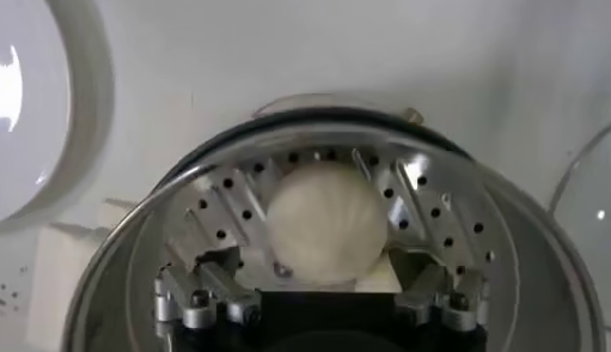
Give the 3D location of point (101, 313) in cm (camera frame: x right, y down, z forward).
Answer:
(-12.9, 8.6, 24.6)

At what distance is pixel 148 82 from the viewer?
0.373 m

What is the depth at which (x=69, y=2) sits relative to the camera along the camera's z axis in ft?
1.141

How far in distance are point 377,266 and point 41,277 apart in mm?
203

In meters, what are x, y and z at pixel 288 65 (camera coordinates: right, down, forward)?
(-0.016, -0.106, 0.373)

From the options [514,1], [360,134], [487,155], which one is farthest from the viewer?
[487,155]

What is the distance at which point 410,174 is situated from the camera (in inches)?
10.29

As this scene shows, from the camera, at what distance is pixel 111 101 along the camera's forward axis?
0.378 metres

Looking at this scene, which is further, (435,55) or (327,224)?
(435,55)

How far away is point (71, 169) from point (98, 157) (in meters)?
0.033

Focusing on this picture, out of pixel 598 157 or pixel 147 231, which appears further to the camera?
pixel 598 157

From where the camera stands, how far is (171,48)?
1.195ft

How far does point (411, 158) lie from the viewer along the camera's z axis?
10.16 inches

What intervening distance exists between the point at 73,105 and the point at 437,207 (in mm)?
329

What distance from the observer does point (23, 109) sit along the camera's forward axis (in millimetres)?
367

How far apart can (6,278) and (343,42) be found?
45.1 cm

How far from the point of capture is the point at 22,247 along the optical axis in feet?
1.391

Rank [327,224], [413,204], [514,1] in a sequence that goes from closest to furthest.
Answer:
1. [327,224]
2. [413,204]
3. [514,1]

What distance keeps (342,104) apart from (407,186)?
0.148 metres

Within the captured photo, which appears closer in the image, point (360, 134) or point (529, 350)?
point (360, 134)

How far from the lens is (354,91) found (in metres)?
0.383

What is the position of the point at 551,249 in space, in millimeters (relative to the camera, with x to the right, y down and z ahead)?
(126, 38, 203)

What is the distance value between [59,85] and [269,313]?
319 mm
